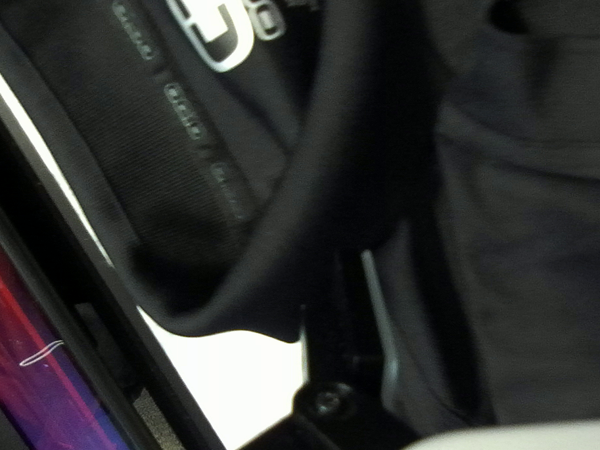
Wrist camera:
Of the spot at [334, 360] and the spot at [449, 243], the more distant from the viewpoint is the spot at [449, 243].
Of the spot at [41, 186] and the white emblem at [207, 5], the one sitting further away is the spot at [41, 186].
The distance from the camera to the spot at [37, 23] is 0.230 m.
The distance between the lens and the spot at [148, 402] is 0.298 m.
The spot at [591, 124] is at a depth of 0.207 m.
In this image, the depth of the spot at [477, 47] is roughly 0.209 m.
